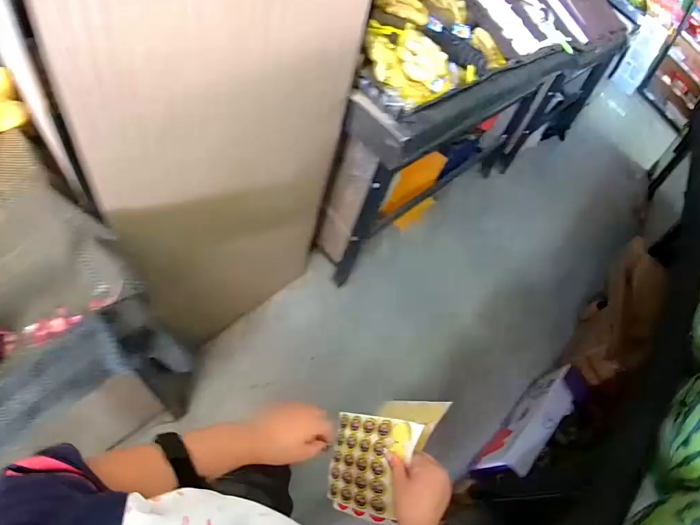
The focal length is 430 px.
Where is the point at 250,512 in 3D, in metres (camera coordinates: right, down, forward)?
(-0.063, 0.177, 0.258)

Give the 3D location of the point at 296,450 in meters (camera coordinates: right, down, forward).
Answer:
(-0.050, 0.193, 0.407)

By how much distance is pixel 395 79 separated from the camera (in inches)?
34.62

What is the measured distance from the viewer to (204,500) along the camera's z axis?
0.785 feet

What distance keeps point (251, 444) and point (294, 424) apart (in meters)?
0.055

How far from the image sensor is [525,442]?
118.2 cm

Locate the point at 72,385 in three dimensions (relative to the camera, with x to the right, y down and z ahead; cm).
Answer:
(-37.1, 16.8, 47.2)

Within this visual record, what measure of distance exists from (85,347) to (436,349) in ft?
4.228

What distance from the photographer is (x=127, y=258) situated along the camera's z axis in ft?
2.049

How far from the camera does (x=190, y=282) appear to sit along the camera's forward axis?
0.904 meters

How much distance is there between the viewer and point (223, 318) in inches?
48.65

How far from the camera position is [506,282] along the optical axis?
2.225 metres

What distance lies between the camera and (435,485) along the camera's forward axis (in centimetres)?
43.4

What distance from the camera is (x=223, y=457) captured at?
363mm
